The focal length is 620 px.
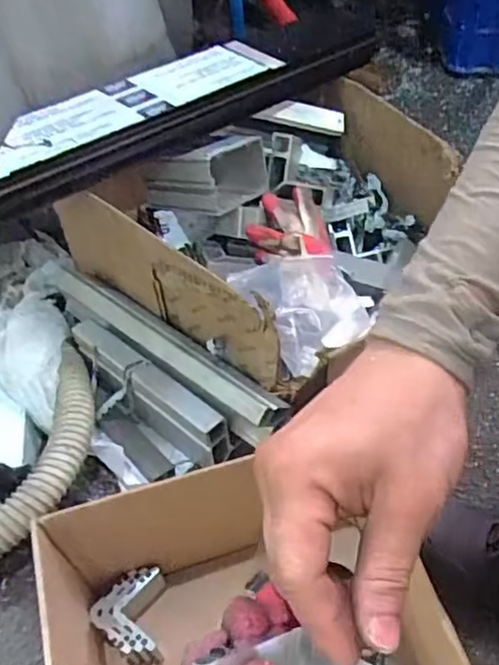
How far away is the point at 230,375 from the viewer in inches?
28.64

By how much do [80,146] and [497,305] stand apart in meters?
0.595

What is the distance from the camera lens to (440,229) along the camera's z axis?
28.2 centimetres

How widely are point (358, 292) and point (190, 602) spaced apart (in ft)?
1.431

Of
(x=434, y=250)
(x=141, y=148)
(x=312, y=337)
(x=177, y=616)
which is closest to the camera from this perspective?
(x=434, y=250)

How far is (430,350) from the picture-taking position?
0.252 meters

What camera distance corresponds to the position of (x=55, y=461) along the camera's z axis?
724 mm

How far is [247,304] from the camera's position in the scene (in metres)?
0.662

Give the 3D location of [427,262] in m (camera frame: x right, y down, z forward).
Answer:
(0.080, -0.031, 0.273)

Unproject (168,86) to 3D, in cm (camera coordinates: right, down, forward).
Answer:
(-10.2, -32.3, 87.0)

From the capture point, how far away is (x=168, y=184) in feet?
2.897

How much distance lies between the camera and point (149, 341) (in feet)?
2.494

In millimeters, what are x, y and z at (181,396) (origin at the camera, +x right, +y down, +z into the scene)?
(-78, 78, 742)

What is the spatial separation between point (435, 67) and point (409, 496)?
1520 mm

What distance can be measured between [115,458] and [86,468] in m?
0.039

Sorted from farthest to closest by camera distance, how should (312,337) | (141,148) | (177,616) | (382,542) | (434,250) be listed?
1. (141,148)
2. (312,337)
3. (177,616)
4. (434,250)
5. (382,542)

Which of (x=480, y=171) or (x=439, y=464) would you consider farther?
(x=480, y=171)

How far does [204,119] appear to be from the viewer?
0.850 meters

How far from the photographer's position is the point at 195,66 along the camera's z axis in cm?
89.1

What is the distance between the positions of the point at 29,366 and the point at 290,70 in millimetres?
534

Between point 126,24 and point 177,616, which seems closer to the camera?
point 177,616

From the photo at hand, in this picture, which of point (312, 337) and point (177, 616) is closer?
point (177, 616)

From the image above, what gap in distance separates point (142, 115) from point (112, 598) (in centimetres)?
55.2
